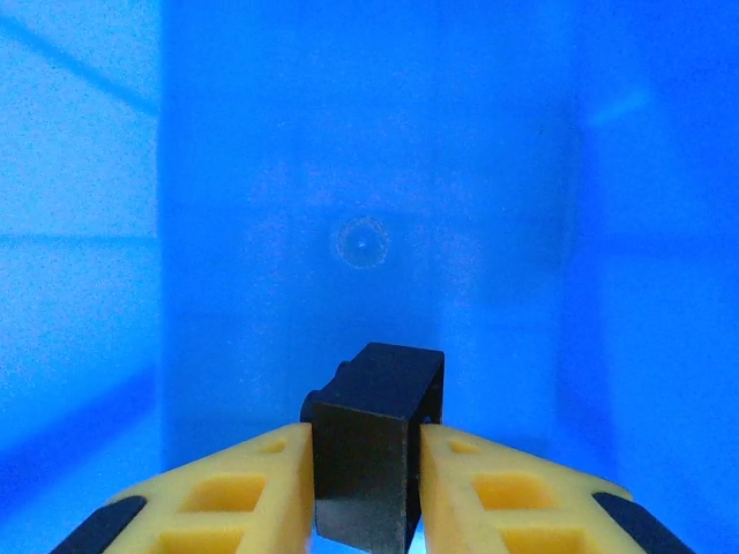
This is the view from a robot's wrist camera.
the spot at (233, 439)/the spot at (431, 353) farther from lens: The spot at (233, 439).
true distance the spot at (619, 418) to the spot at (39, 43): 15.2 cm.
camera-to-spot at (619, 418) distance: 10.9 cm.
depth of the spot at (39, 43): 9.0 cm.
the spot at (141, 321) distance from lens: 13.1 cm.
